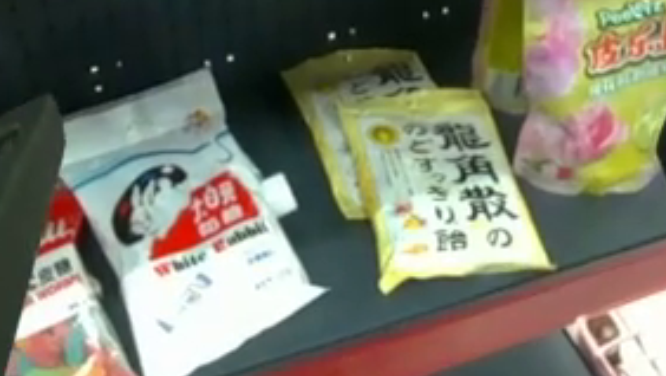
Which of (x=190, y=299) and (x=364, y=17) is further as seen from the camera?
(x=364, y=17)

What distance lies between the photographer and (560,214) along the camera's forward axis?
0.636m

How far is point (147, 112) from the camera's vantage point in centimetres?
61.2

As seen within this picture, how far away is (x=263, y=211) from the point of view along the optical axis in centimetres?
57.7

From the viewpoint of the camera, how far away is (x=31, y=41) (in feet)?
2.019

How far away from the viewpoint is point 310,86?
27.73 inches

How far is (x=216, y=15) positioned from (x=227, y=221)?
20.1 cm

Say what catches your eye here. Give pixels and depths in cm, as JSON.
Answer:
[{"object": "snack bags", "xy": [171, 235], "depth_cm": 55.4}]

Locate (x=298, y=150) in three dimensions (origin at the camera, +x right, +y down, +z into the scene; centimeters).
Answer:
(-3.0, -3.2, 66.6)

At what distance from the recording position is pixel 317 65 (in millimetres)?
725

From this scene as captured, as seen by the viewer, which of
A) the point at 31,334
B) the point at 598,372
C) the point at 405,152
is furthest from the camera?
the point at 598,372

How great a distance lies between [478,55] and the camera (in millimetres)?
677

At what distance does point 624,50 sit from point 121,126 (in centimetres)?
38.6

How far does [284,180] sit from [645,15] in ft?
0.995

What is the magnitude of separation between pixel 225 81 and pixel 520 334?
0.339 metres

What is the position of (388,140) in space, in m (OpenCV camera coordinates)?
(0.046, -0.039, 0.642)

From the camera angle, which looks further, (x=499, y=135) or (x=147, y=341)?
(x=499, y=135)

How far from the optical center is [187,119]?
2.031 ft
